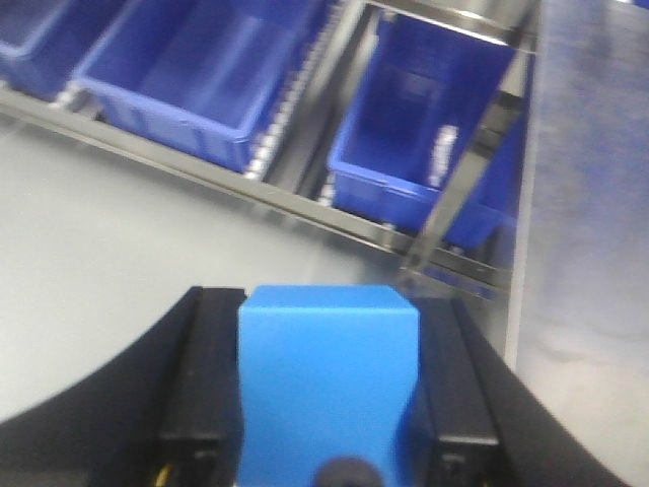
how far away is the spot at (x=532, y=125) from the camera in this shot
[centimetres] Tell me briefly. The camera sees the spot at (x=532, y=125) at a depth of 39.2 cm.
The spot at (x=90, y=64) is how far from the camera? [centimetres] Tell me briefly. From where the picture was taken, the spot at (x=90, y=64) is about 88.5 cm away.
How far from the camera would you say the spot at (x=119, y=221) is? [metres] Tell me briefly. The range from the camera to the spot at (x=119, y=221) is 1.036 m.
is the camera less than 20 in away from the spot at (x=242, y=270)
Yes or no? no
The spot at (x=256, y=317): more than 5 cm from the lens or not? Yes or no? yes
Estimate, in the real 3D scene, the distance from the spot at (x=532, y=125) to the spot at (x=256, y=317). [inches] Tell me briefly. Measured in 3D, the distance from the spot at (x=532, y=125) to the spot at (x=256, y=317) is 14.2 in.
